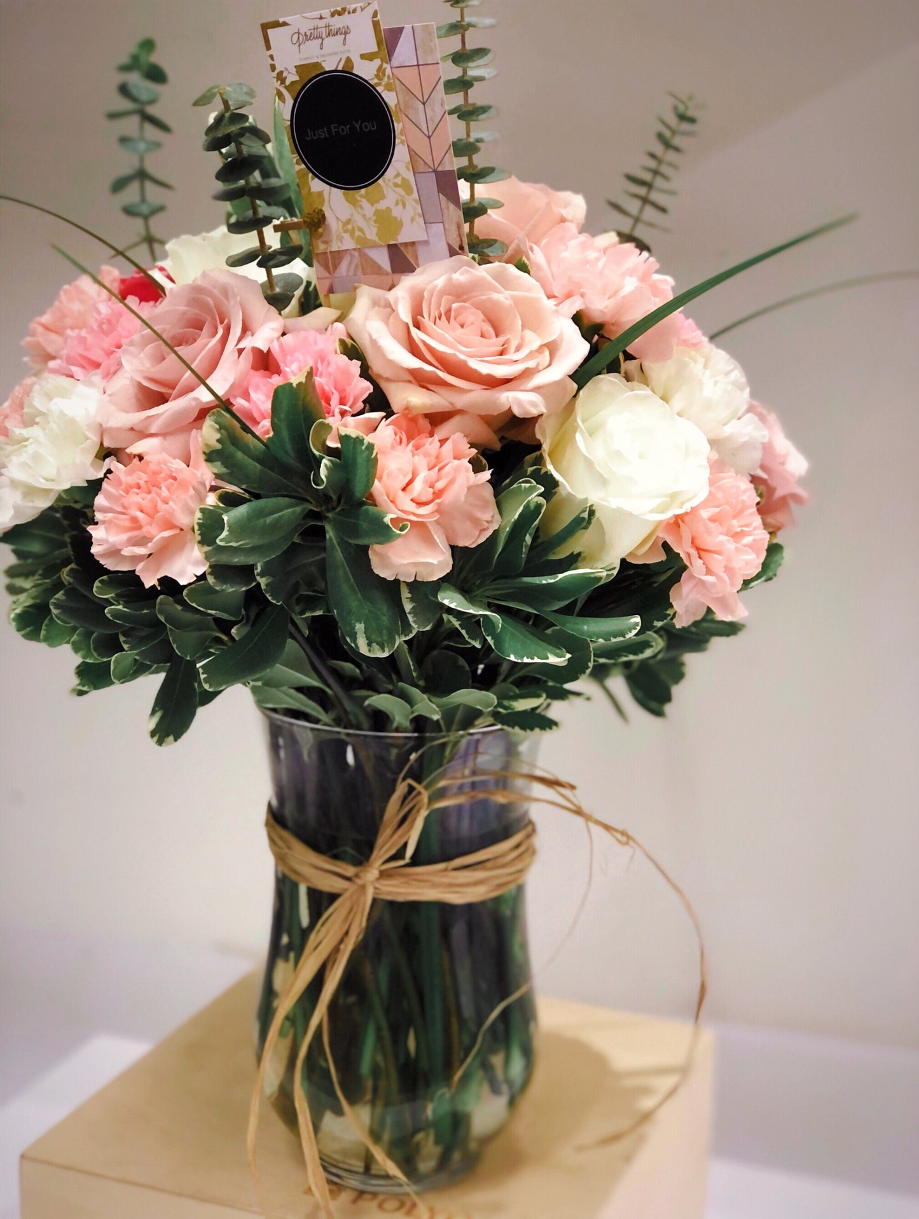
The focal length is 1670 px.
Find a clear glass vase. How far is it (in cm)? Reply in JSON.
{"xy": [400, 961], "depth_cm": 71.8}
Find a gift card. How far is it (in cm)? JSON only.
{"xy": [369, 144], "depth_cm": 63.8}
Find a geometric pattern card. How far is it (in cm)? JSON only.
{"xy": [424, 168], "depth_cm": 63.9}
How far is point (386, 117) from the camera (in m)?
0.633
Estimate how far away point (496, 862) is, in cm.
72.9
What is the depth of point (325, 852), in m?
0.723
